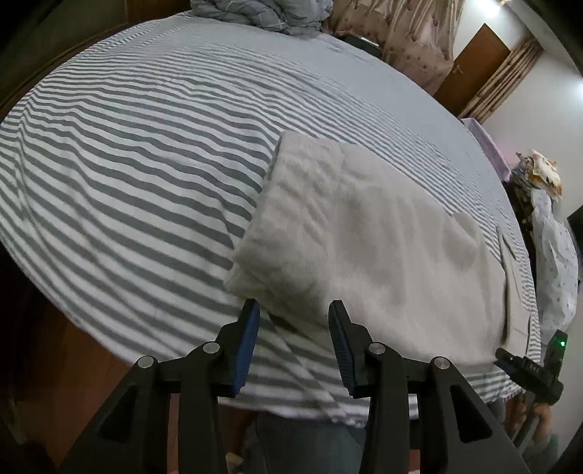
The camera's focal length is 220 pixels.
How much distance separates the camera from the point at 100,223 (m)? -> 0.133
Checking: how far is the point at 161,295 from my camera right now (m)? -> 0.138
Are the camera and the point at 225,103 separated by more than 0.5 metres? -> no
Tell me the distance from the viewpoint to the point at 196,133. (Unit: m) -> 0.200
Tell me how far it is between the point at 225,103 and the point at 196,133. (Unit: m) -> 0.070
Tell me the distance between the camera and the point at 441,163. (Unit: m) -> 0.390
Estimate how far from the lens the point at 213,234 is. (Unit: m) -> 0.163
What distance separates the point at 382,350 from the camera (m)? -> 0.071
